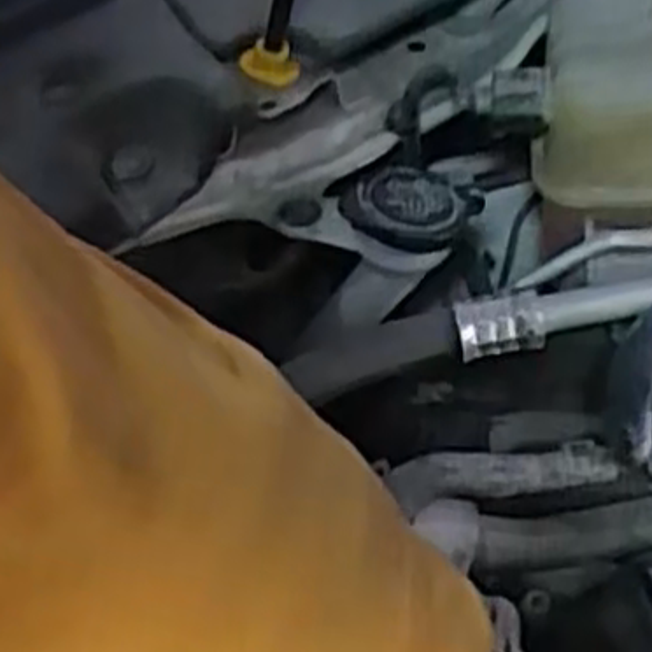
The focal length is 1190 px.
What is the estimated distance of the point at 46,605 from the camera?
0.181 m

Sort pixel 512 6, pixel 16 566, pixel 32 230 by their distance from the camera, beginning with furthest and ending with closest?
pixel 512 6
pixel 32 230
pixel 16 566

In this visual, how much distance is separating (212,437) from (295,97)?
1.174 ft

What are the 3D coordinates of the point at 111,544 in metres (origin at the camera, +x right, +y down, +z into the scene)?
(-0.033, 0.034, 0.181)

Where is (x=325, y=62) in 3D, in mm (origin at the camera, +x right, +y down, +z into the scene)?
(-1, -123, 559)

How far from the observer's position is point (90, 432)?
7.32 inches

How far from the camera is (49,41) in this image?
0.611m

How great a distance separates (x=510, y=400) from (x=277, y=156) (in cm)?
18.8

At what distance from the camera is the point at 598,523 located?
1.670 feet

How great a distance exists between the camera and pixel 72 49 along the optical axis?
0.600 meters

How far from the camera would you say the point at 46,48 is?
24.06 inches

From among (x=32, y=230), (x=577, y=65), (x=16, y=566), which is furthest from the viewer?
(x=577, y=65)

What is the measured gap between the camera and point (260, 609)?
184mm

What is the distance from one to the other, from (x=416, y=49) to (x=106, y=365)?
1.462ft

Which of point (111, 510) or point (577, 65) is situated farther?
point (577, 65)

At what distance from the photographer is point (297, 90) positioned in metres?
0.535

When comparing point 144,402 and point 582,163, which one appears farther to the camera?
point 582,163

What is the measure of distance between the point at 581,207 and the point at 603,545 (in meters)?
0.163

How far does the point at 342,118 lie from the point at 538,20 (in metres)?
0.128

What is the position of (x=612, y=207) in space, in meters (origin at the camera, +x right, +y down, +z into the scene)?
(0.133, -0.055, 0.574)

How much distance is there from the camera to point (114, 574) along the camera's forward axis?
18.1cm

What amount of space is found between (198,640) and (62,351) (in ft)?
0.165
